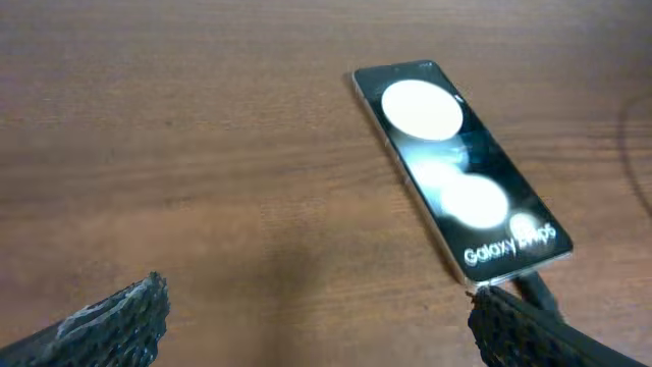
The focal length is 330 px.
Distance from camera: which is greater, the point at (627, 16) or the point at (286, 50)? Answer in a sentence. From the camera's viewpoint, the farther of the point at (627, 16) and the point at (286, 50) is the point at (627, 16).
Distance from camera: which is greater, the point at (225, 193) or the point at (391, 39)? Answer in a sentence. From the camera's viewpoint, the farther of the point at (225, 193) and the point at (391, 39) is the point at (391, 39).
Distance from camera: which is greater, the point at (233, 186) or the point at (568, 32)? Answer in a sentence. From the camera's viewpoint, the farther of the point at (233, 186) and the point at (568, 32) is the point at (568, 32).
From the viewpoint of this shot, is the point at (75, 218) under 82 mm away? nope
